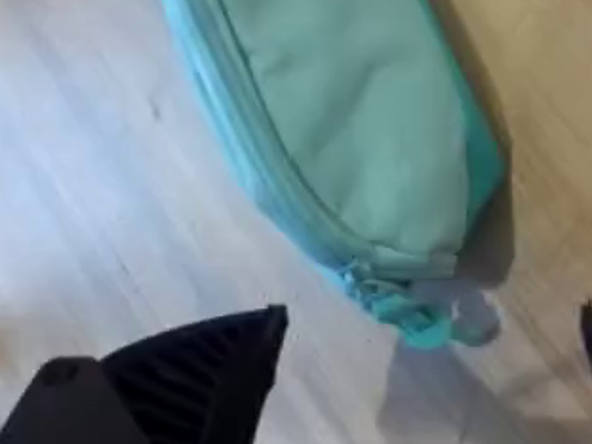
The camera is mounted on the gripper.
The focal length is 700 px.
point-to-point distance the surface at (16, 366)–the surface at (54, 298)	4.7 cm.
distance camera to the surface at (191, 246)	32.9 cm.
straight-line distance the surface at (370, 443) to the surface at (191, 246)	12.1 cm.
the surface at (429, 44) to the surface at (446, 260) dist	7.0 cm.
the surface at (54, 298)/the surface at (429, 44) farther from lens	The surface at (54, 298).
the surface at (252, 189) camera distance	19.8 cm.
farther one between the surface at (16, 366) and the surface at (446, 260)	The surface at (16, 366).
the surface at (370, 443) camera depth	27.4 cm.
